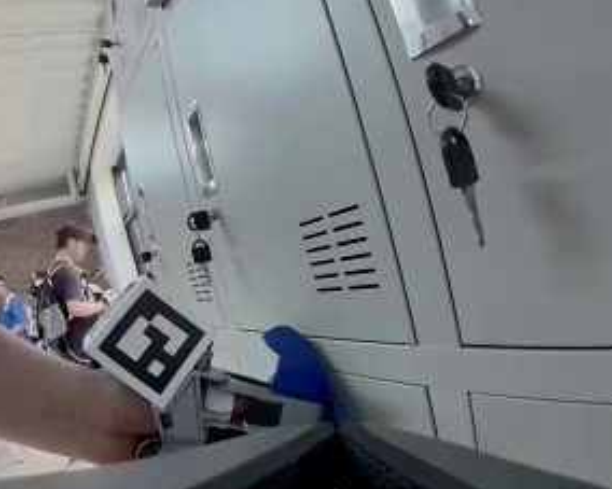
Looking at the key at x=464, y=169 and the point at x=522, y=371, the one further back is the point at x=522, y=371.
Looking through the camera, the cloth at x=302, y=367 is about 10.5 inches away.
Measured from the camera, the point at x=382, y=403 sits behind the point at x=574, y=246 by 4.5 inches.
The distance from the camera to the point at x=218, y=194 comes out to 14.1 inches.
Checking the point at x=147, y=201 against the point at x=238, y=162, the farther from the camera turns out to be the point at x=147, y=201.
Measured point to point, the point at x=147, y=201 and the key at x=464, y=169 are 22.7 inches apart.
